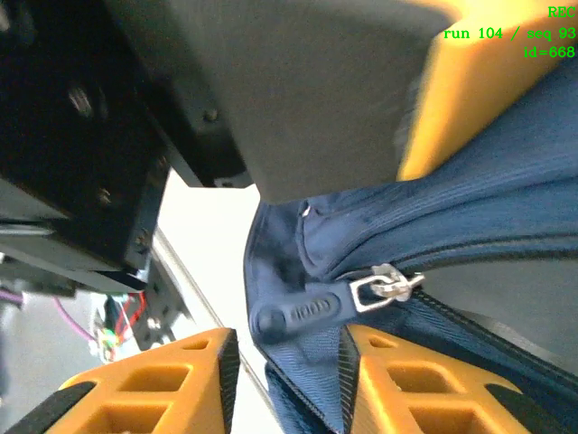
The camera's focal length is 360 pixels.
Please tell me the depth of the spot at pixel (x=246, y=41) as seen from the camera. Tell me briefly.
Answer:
Roughly 0.044 metres.
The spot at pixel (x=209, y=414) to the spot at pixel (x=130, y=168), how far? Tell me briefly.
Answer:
About 0.048 metres, straight-line.
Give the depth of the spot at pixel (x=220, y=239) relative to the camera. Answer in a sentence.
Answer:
I'd estimate 0.367 metres.
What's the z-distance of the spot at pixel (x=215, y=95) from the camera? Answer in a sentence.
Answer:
It's roughly 0.054 metres from the lens.
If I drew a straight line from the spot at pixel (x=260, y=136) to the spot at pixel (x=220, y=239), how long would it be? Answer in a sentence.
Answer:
It's about 0.315 metres.
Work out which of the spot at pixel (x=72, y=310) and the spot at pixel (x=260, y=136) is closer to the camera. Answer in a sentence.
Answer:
The nearer one is the spot at pixel (x=260, y=136).
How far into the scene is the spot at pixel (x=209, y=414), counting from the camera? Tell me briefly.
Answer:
About 0.067 metres.
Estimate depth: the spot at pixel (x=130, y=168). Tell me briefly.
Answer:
Maybe 0.065 metres.
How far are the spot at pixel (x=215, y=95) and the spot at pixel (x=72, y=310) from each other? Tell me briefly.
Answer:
Roughly 0.569 metres.
